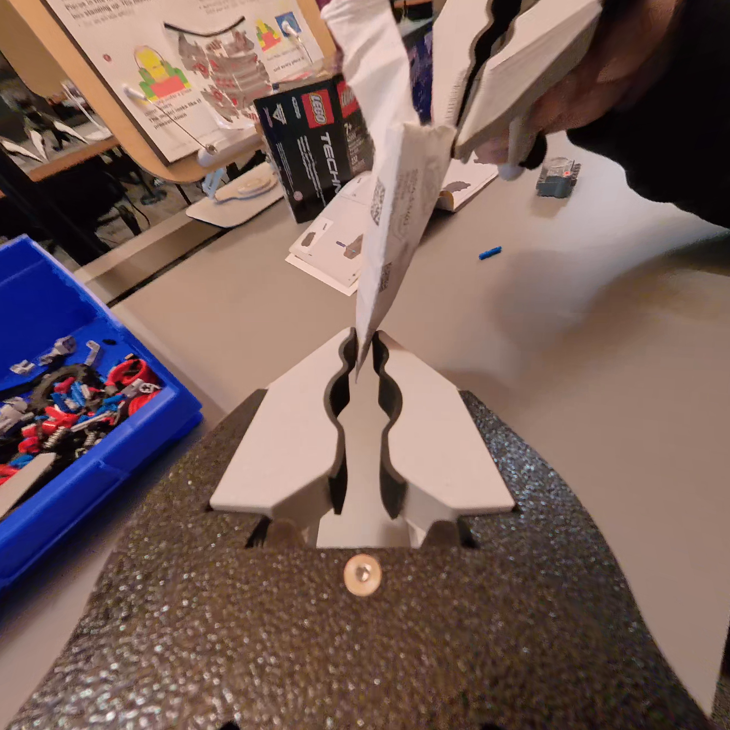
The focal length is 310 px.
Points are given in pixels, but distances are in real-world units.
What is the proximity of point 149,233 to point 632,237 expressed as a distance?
0.674m

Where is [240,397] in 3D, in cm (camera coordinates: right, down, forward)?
(-10.8, 2.8, 26.5)

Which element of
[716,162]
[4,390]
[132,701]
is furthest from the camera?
[4,390]

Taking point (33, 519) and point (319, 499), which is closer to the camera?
point (319, 499)

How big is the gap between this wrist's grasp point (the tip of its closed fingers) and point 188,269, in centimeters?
38.2

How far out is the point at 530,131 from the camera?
0.474ft

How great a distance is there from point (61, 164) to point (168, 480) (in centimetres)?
167.1

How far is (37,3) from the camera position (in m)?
0.295

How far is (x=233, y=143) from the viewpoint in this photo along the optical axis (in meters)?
0.380

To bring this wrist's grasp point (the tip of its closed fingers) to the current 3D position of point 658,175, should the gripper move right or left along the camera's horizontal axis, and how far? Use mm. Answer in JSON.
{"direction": "right", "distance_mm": 219}

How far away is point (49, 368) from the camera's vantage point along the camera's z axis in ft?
1.074

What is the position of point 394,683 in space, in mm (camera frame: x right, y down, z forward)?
(4, 41, 40)

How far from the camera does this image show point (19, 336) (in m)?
0.340

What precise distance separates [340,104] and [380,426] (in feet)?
1.181

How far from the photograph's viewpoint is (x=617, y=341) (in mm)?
227

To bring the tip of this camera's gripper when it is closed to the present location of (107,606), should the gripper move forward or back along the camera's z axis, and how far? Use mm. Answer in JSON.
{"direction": "back", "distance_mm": 103}

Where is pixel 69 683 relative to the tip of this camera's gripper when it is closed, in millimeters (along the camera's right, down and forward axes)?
(-41, 58, -110)

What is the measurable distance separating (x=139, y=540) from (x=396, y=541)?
0.149 metres

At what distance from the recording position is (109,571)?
0.182 ft

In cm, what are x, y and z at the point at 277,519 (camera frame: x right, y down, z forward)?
(-1.8, 3.2, 6.3)

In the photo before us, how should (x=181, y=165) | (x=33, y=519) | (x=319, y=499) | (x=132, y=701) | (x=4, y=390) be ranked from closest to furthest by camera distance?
(x=132, y=701)
(x=319, y=499)
(x=33, y=519)
(x=4, y=390)
(x=181, y=165)

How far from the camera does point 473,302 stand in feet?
0.916

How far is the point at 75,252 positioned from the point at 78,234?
0.037 meters

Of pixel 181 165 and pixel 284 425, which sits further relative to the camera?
pixel 181 165

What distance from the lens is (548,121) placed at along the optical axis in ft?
0.567

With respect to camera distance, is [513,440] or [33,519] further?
[33,519]

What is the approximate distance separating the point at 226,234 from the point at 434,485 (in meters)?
0.513
